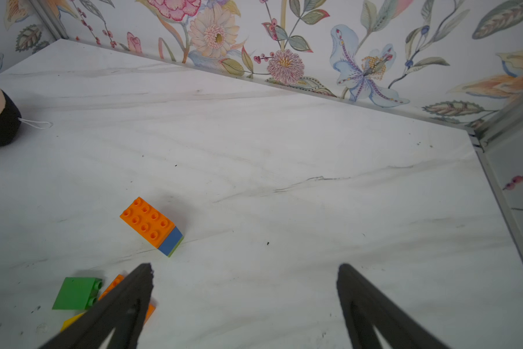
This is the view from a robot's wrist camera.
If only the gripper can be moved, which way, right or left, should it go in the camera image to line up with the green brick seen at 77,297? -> Left.
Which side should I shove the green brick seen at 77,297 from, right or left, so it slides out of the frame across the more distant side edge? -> Left.
